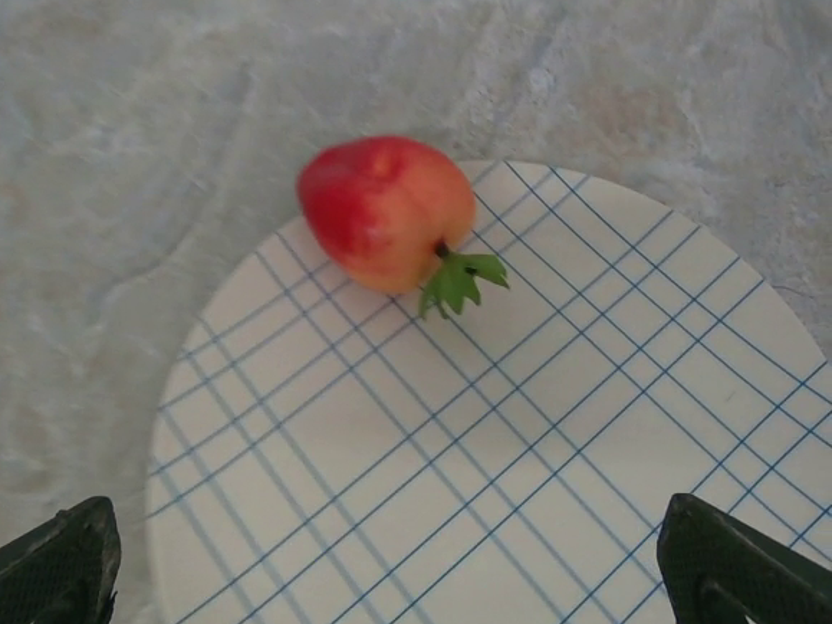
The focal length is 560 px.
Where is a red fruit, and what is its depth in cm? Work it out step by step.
Pixel: (387, 202)
Endpoints: (361, 138), (431, 306)
Apparent size = √((431 − 361)² + (306 − 138)²) = 182 px
Physical size ≈ 7.0 cm
Depth = focal length × physical size ÷ apparent size = 560 × 7.0 ÷ 182 = 21.5 cm
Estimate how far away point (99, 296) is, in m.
0.251
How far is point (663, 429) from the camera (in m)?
0.207
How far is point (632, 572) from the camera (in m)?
0.189
